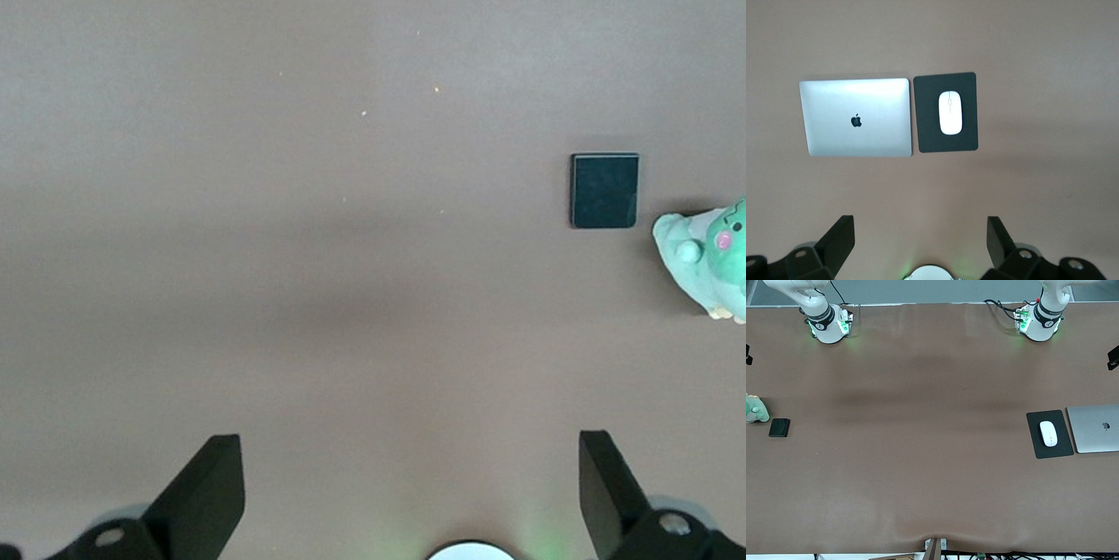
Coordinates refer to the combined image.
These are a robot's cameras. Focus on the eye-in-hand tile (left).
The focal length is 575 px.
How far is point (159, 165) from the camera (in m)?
0.633
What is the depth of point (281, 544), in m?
0.727
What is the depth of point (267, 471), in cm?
70.6
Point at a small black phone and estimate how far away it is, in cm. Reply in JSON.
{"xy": [604, 193], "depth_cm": 63.8}
